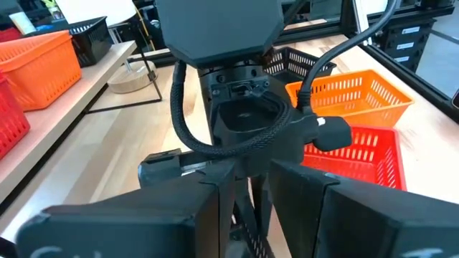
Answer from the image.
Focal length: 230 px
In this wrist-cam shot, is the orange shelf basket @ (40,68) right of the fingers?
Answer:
no
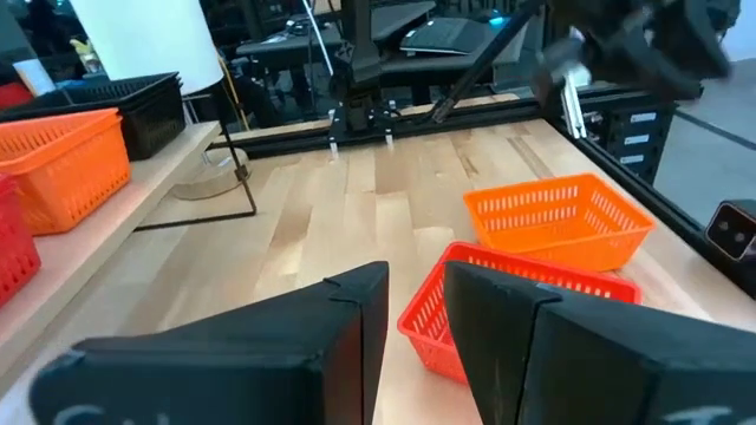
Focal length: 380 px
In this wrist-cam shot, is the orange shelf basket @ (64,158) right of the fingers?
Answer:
no
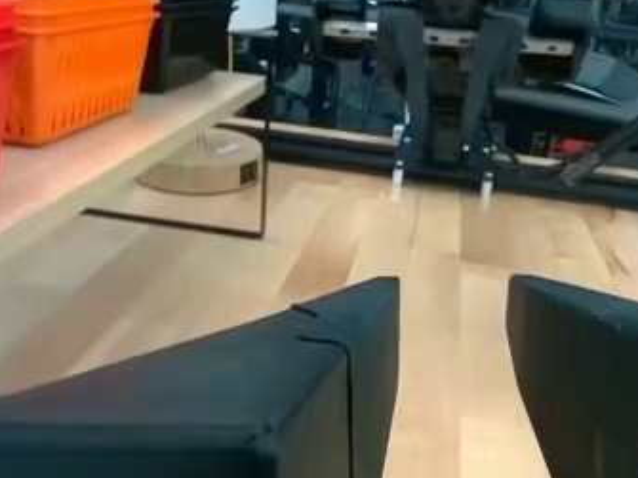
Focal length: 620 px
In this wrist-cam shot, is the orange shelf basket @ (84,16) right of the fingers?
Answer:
no
